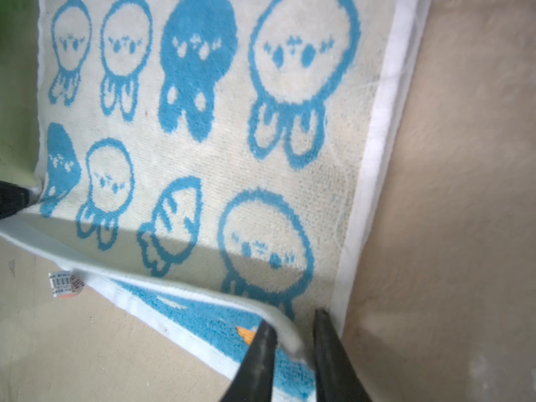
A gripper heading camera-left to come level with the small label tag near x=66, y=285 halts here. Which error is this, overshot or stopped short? stopped short
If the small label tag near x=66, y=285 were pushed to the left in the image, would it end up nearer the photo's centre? no
